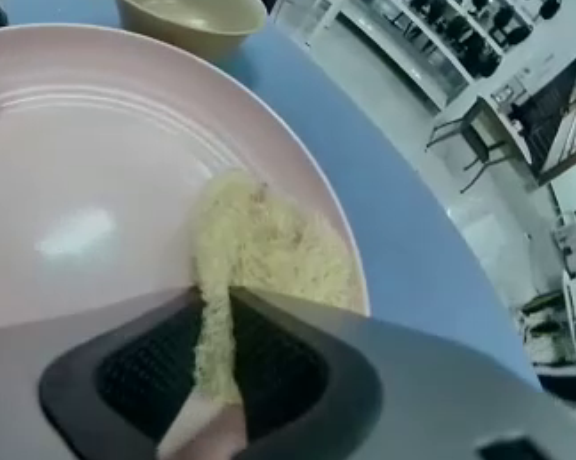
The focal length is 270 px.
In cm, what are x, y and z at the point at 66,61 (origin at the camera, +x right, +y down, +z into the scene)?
(-11.0, -8.1, 8.6)

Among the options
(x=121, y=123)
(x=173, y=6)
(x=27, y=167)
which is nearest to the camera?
(x=27, y=167)

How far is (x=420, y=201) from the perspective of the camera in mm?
253

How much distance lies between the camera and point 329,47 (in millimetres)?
2110

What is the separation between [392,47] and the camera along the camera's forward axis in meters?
2.573

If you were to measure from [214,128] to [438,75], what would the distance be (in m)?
3.888

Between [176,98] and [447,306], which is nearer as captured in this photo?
[176,98]

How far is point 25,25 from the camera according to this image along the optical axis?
0.062 m

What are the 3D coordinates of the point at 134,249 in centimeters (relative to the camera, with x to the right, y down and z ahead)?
(-6.5, 1.1, 10.5)

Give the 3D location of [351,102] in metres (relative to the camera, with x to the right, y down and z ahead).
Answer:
(0.068, -0.123, 0.251)

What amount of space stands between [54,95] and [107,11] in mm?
111

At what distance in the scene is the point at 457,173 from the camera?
2.479 meters

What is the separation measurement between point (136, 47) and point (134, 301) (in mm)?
127

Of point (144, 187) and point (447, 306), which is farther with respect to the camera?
point (447, 306)

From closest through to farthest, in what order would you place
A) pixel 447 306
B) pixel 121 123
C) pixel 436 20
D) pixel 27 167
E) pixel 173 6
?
pixel 27 167, pixel 121 123, pixel 173 6, pixel 447 306, pixel 436 20

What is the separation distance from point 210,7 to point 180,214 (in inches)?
6.91

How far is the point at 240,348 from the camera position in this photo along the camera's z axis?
0.351 feet

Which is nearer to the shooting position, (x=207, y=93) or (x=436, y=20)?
(x=207, y=93)

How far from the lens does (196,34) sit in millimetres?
110

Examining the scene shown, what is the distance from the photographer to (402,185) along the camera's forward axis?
0.805 feet

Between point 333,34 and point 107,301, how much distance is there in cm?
297.8

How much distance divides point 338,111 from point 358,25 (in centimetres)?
318.5

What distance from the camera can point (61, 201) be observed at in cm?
9.0
